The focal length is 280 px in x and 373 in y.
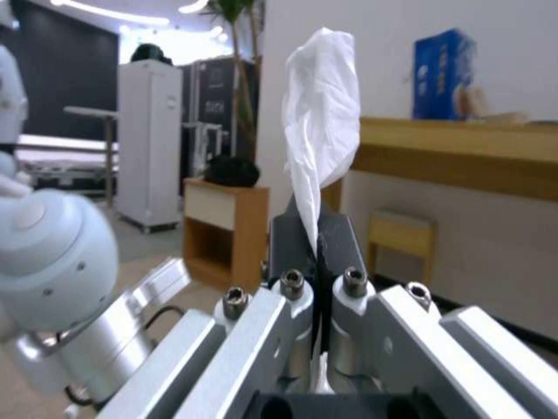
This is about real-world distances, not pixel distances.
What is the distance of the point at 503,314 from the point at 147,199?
2392 mm

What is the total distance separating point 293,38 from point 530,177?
1642 millimetres

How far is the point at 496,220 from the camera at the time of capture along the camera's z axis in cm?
148.5

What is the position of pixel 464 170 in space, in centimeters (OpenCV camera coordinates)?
(94.2, -14.9, 144.6)

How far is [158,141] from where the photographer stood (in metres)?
2.235

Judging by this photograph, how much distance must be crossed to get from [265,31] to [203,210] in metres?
1.390

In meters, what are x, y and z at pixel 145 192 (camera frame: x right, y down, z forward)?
(-1.081, -0.099, 2.246)

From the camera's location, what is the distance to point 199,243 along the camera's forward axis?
1.698 metres

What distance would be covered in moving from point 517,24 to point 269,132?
5.340 ft

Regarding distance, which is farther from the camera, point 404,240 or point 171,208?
point 171,208

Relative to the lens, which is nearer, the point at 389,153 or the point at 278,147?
the point at 389,153

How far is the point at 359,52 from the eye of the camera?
6.064ft

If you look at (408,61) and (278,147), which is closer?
(408,61)

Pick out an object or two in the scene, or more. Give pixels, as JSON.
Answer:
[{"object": "tissue", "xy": [320, 122]}]

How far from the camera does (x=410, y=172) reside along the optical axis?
5.529 feet

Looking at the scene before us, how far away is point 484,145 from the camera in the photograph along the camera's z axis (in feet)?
3.965

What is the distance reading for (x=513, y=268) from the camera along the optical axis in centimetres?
144.3

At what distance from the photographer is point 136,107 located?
2257mm
